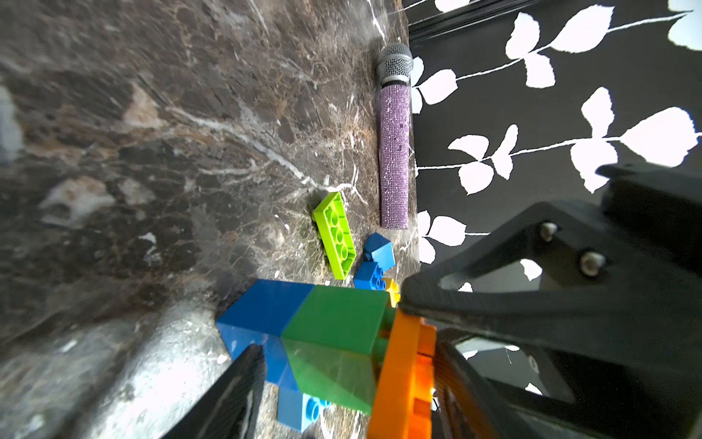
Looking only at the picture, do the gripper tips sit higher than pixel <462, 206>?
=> no
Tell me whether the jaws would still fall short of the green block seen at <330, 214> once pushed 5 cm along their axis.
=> yes
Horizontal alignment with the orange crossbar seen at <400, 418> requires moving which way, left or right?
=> right
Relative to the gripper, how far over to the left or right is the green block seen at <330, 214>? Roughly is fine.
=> 1 cm to the left
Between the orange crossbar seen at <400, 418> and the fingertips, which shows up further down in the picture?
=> the orange crossbar seen at <400, 418>
